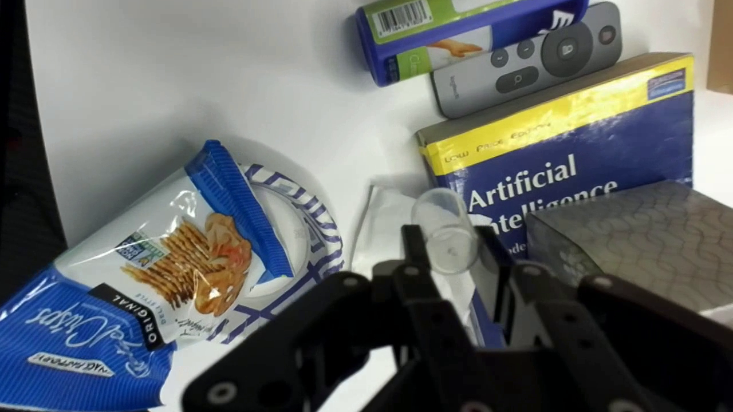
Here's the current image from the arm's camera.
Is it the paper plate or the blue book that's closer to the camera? the blue book
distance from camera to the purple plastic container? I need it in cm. about 24.0 cm
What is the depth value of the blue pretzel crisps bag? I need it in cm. about 27.3 cm
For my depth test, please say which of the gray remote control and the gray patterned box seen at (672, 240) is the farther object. the gray remote control
